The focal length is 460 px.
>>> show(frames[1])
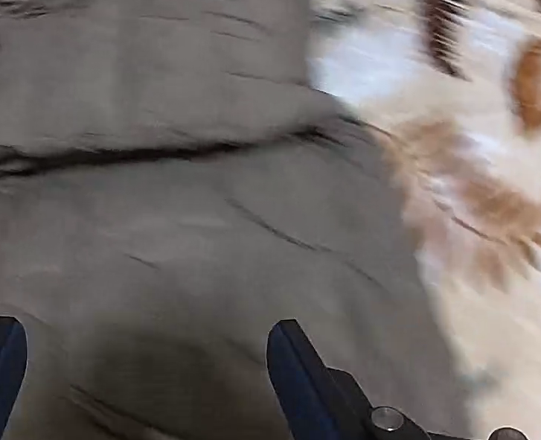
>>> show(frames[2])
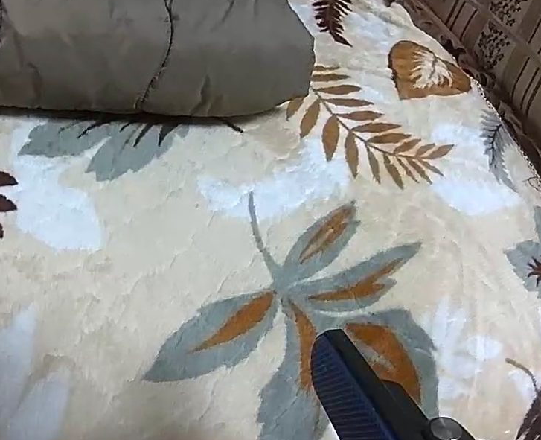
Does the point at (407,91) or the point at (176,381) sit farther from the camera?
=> point at (407,91)
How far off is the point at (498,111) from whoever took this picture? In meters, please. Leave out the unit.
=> 0.486
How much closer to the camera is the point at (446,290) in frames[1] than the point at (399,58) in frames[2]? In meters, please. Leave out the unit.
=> 0.197
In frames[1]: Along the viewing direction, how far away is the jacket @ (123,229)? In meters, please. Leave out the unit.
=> 0.289
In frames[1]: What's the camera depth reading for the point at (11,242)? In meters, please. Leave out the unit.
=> 0.291
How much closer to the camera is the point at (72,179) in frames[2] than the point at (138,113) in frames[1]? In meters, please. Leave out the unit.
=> 0.063
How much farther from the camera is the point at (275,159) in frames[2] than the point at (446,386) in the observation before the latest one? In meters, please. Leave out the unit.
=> 0.083
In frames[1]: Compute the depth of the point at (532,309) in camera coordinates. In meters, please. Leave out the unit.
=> 0.256
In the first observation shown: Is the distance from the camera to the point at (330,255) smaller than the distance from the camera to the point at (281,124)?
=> yep
